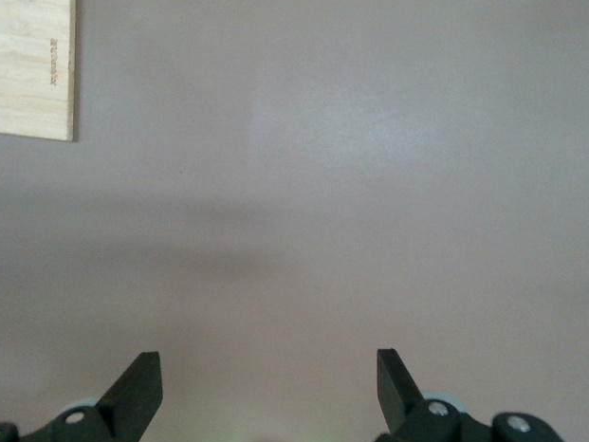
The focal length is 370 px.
(1) At what distance from the camera does the board at (x=28, y=64) appear? Round it.
Solution: Around 0.58 m
(2) depth from camera for the surface at (x=7, y=124)
Round it.
Solution: Around 0.59 m
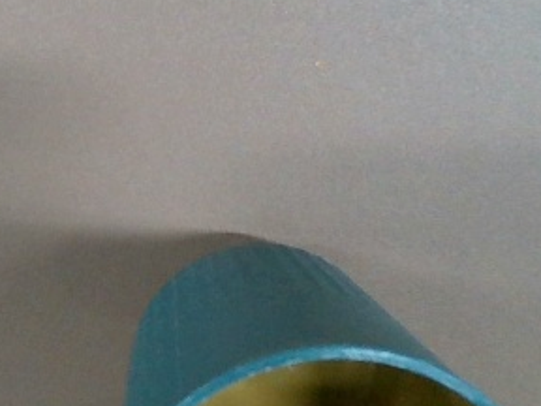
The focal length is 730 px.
(3) At what distance from the camera does the surface at (x=222, y=83) appear? Round it.
Solution: Around 0.21 m
(4) depth from camera for the surface at (x=498, y=249)
Round it.
Solution: Around 0.24 m
